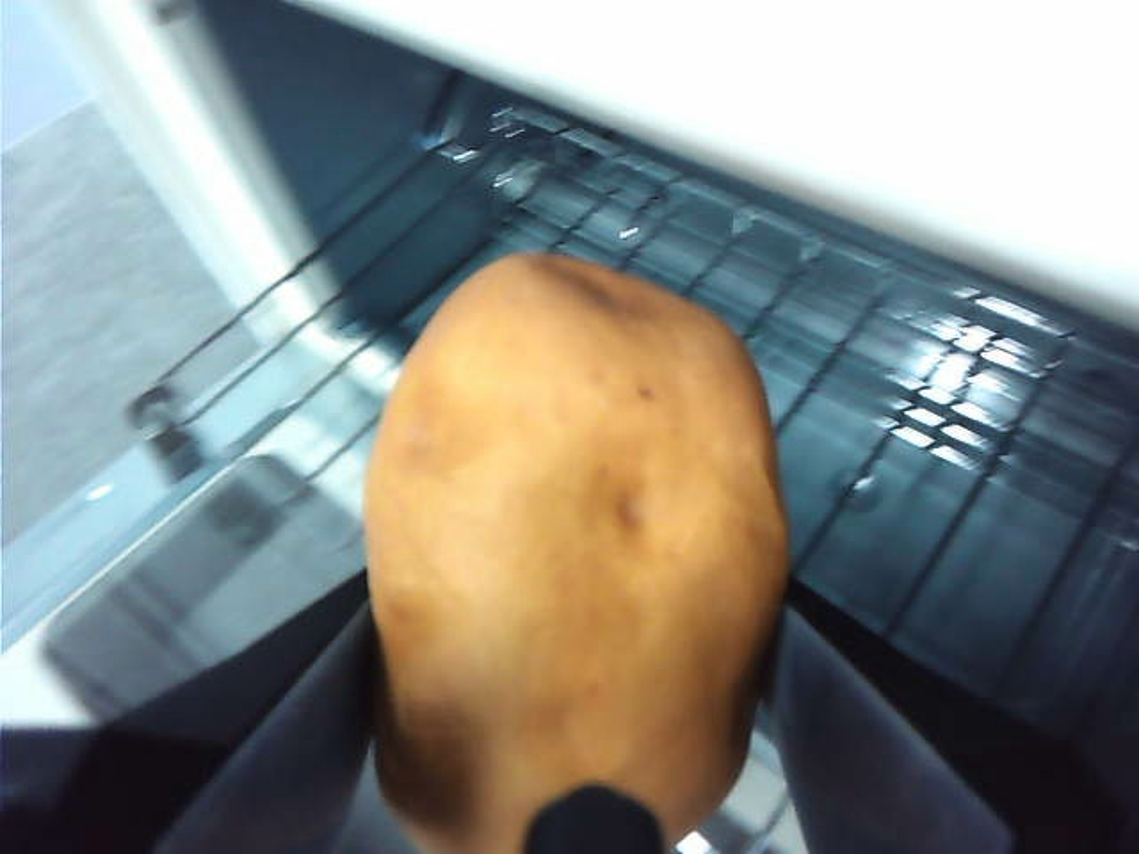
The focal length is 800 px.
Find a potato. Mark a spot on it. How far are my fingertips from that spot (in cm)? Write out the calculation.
Where the fingertips would meet: at (582, 579), depth ≈ 13.4 cm
Potato: at (581, 554), depth ≈ 9.0 cm
Forward = object depth - fingertip depth = 9.0 - 13.4 = -4.4 cm
Right of the fingertips ≈ 0.0 cm
Down from the fingertips ≈ -1.1 cm
Distance = √(forward² + right² + down²) = √((-4.4)² + 0.0² + (-1.1)²) = 4.5 cm
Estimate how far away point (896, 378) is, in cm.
27.6
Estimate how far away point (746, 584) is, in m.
0.098
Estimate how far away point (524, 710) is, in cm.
8.9
